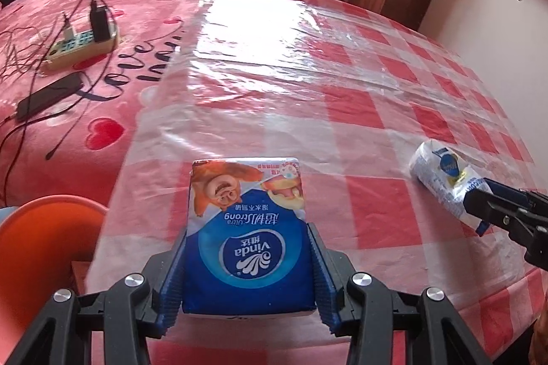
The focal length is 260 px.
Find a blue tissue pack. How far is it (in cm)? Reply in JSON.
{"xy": [248, 263], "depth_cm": 9.5}
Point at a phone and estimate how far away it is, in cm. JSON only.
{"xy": [43, 99], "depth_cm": 32.4}
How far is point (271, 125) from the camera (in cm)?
19.5
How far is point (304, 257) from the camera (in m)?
0.097
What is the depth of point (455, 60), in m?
0.412
